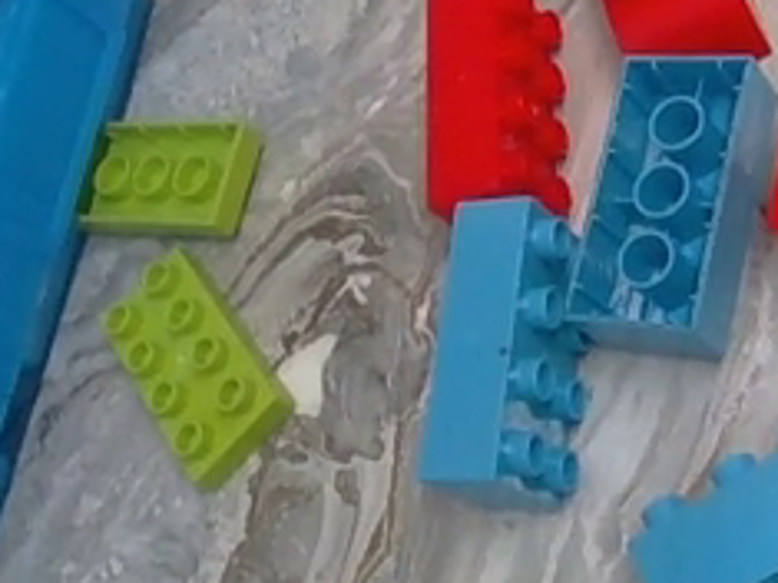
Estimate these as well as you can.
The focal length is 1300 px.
When shrinking the frame from the right edge only, which survives the crop longest, the green brick located at (216, 399) or the square blue brick located at (693, 130)?
The green brick.

The green brick located at (216, 399) lands on which side, left or right, if the image is flipped side-to-side?
Right.

After rotating the image 180 degrees, would the square blue brick located at (693, 130) be shown lower than the green brick located at (216, 399)?
Yes.

